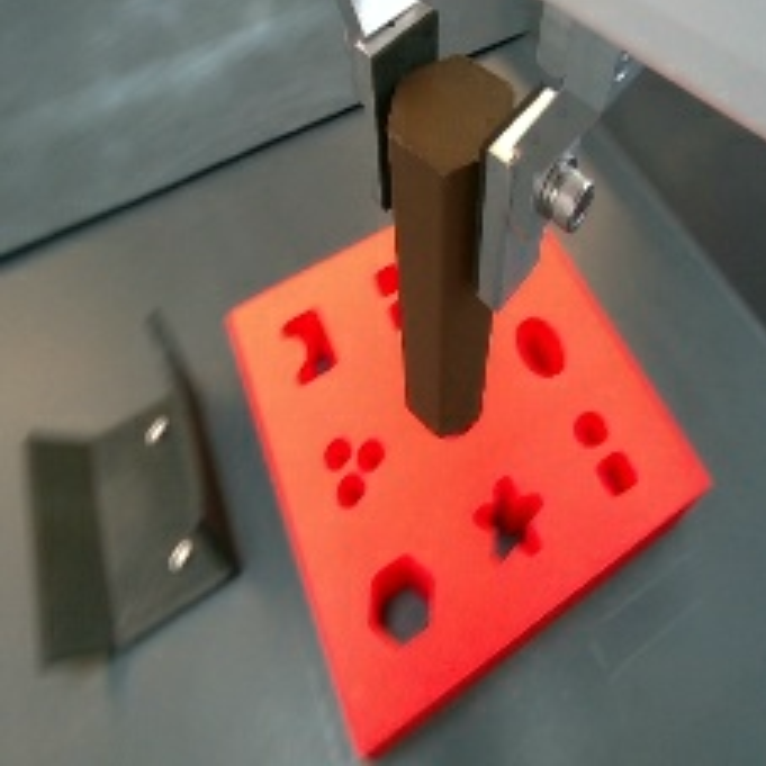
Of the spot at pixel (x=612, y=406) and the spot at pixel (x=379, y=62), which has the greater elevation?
the spot at pixel (x=379, y=62)
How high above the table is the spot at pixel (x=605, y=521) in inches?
about 1.9 in
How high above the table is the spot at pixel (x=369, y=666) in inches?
about 2.0 in
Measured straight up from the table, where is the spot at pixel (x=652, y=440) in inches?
about 1.9 in
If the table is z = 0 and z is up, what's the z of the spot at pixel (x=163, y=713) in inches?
about 0.0 in
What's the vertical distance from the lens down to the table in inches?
about 13.6 in
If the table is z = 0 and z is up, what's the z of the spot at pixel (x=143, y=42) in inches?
about 2.8 in
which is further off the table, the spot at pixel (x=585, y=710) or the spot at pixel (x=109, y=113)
the spot at pixel (x=109, y=113)
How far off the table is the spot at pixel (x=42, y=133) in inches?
about 1.8 in
